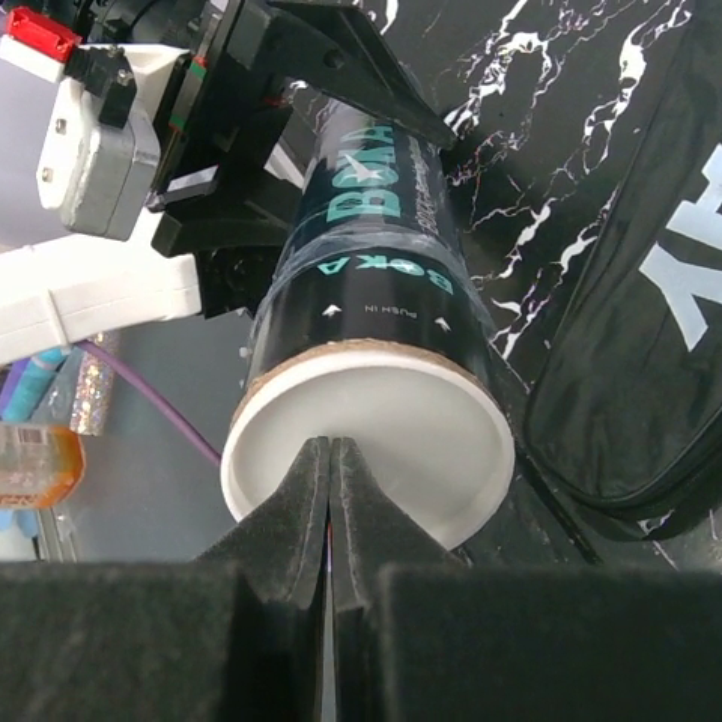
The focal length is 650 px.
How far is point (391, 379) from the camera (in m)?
0.136
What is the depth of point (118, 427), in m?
0.727
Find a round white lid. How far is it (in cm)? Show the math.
Position in the image: (387, 397)
Opposite edges: (235, 421), (514, 459)
Span in the image = sqrt((514 - 235)^2 + (459 - 421)^2) = 282 px
Real span ≈ 6.2 cm
Depth = focal length * real span / span in the image = 650 * 6.2 / 282 = 14.3 cm
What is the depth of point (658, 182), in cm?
35.7
